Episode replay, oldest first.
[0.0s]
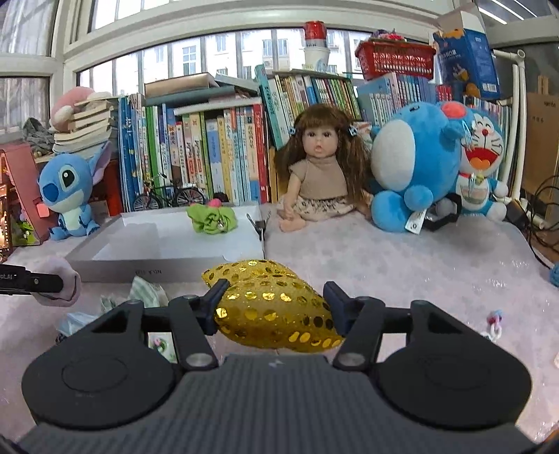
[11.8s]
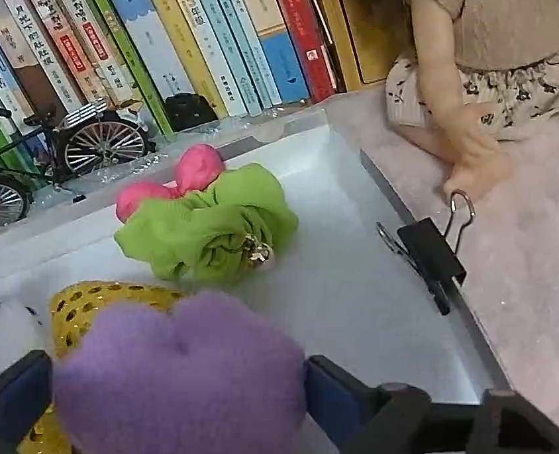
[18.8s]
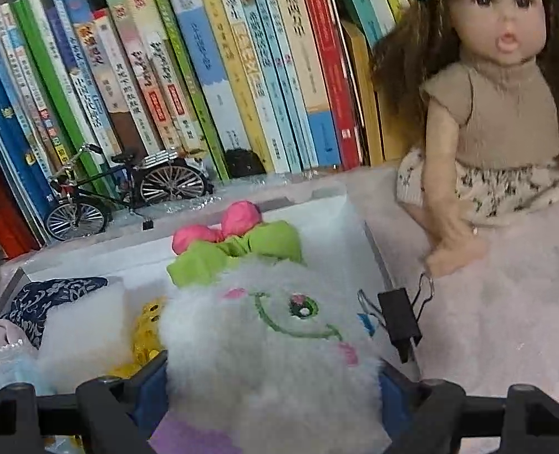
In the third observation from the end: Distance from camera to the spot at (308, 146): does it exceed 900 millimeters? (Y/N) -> N.
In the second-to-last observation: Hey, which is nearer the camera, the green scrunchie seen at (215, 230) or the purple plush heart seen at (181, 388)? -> It's the purple plush heart.
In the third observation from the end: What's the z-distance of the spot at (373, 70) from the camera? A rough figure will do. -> The depth is 546 millimeters.
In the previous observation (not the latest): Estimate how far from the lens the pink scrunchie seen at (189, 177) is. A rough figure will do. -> It's 258 millimeters away.
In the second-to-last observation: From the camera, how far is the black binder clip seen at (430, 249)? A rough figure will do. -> 179 millimeters or so.
